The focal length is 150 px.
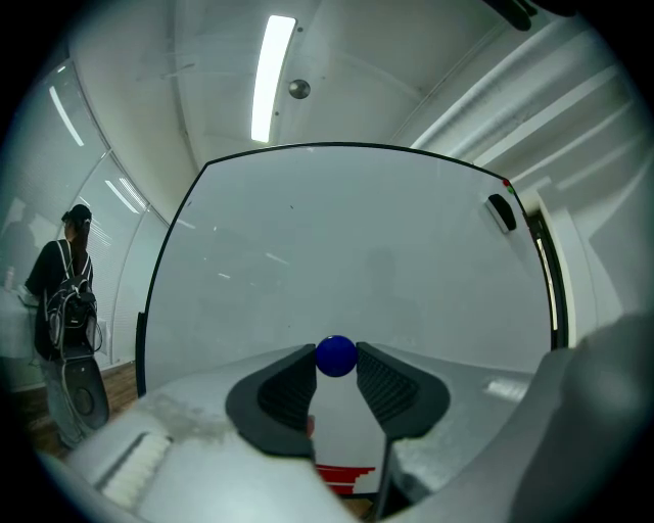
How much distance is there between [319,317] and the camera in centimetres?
24.8

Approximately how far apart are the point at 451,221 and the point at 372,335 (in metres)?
0.314

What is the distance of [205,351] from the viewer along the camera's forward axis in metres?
0.230

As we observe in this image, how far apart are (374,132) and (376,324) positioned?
75.75 inches

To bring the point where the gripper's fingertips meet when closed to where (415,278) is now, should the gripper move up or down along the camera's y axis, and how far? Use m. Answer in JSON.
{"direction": "up", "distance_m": 0.025}

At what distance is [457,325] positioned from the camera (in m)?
0.227

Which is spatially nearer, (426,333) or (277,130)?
(426,333)

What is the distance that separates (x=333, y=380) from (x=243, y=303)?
207mm

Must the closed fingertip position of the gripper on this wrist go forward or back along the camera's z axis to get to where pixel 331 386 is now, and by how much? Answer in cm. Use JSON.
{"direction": "forward", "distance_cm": 9.8}

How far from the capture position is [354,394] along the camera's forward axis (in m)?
0.201

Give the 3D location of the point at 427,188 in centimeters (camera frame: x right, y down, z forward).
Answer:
(25.2, -19.3, 33.7)

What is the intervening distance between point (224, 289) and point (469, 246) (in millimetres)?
536

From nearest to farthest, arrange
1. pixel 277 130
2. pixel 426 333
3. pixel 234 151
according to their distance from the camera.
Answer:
pixel 426 333 < pixel 277 130 < pixel 234 151

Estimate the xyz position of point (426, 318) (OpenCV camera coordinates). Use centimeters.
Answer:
(16.9, 9.7, 23.7)

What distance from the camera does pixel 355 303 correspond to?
25.3cm

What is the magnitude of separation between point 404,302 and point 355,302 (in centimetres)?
8.7

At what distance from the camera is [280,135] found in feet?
4.918

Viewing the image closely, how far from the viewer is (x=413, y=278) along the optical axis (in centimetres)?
26.2

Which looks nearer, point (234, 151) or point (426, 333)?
point (426, 333)

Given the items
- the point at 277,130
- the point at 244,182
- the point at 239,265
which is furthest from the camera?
the point at 277,130

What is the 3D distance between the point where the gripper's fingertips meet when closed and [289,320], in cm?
16.4

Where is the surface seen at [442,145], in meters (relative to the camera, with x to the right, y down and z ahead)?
(0.533, -0.557, 0.524)

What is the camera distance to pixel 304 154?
39.9 cm

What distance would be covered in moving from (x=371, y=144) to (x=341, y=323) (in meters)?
0.514

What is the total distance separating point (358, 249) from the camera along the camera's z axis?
0.286 metres

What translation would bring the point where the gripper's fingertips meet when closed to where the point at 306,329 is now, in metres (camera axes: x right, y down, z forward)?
(-0.048, 0.057, 0.132)

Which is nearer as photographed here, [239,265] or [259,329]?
[259,329]
